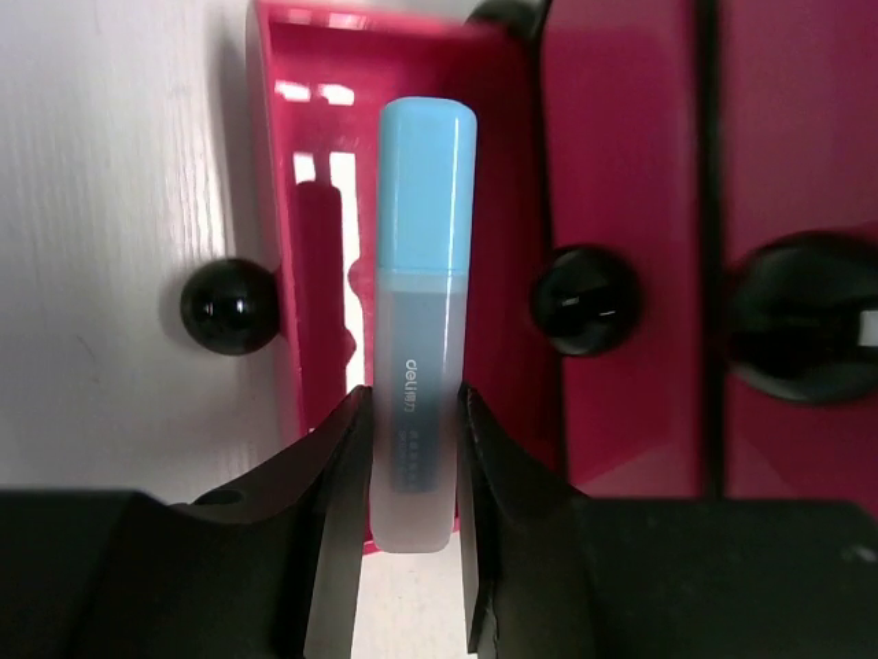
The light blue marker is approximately 0.8 in in width.
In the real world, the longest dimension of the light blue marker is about 4.4 in.
